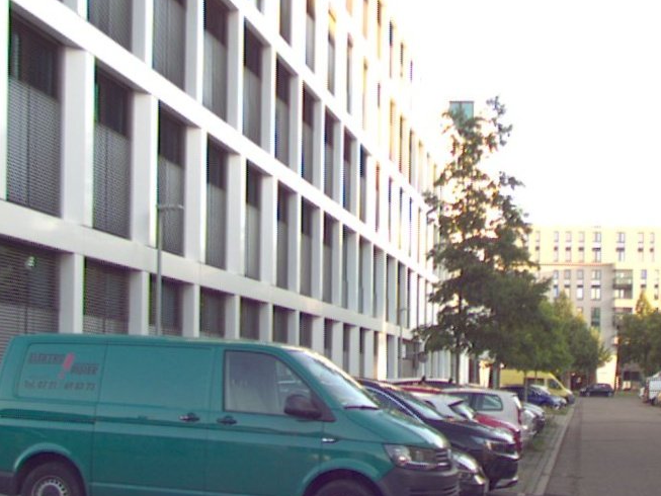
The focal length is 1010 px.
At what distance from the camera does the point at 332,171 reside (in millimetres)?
35696

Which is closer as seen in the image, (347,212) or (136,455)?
(136,455)

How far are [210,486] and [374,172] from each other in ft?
107

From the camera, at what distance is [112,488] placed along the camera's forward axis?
9.47 meters

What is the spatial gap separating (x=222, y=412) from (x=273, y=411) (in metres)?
0.50

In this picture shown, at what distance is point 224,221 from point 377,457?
16388 millimetres

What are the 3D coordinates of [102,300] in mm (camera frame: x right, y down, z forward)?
(-4236, 954, 18687)

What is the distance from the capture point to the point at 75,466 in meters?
9.85

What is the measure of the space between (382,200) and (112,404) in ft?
113

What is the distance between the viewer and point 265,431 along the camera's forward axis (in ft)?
30.0

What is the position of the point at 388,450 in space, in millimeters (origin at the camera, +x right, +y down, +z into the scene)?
(506, 1742, 8820)

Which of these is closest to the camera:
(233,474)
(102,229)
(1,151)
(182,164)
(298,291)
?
(233,474)

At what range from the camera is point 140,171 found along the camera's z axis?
1984 cm

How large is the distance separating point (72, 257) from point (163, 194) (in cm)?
482

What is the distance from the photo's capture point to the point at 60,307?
16.7m

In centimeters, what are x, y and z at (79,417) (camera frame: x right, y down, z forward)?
(-246, 160, 969)

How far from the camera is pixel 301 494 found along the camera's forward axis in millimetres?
9016

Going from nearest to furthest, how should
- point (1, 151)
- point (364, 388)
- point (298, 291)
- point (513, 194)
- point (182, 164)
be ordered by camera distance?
1. point (364, 388)
2. point (1, 151)
3. point (182, 164)
4. point (513, 194)
5. point (298, 291)

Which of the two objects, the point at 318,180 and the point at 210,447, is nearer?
the point at 210,447

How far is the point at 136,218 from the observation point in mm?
19642

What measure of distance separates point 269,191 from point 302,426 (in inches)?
749

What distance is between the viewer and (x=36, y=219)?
15724 millimetres

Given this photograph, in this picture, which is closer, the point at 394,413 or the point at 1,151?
the point at 394,413
